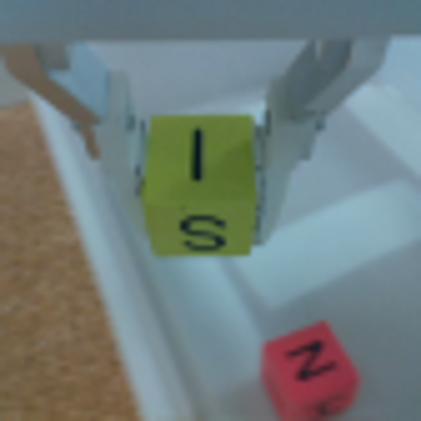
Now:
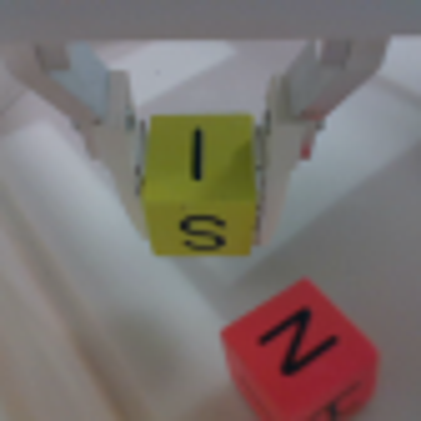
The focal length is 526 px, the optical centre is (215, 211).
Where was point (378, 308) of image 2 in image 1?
[368, 348]
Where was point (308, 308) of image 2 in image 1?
[322, 340]
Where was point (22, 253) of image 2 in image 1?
[129, 258]
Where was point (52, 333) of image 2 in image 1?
[146, 319]
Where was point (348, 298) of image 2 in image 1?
[349, 337]
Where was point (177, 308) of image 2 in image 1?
[231, 319]
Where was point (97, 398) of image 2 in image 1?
[172, 369]
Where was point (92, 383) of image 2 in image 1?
[170, 358]
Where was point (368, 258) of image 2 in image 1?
[368, 312]
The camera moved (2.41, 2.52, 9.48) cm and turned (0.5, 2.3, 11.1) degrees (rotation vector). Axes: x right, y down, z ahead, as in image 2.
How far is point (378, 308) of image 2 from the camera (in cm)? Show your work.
In image 1: (368, 348)
Lens distortion: small
Corrected for the turn = (368, 348) rotated by (-0.5, -2.3, -11.1) degrees = (369, 322)
Shift in y = 322 - 308 = 14 px
Pixels from centre = 322 - 211 = 111 px
Depth = (focal length * move down - pixels from centre * move ahead) / shift = (526 * 2.52 - 111 * 9.48) / 14 = (1325.52 - 1052.28) / 14 = 273.24 / 14 = 19.5 cm
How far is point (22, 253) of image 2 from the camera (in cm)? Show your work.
In image 1: (129, 258)
Lens distortion: small
Corrected for the turn = (129, 258) rotated by (-0.5, -2.3, -11.1) degrees = (118, 281)
Shift in x = 118 - 22 = 96 px
Pixels from centre = 118 - 215 = -97 px
Depth = (focal length * move right - pixels from centre * move ahead) / shift = (526 * 2.41 - (-97) * 9.48) / 96 = (1267.66 - (-919.56)) / 96 = 2187.22 / 96 = 22.8 cm
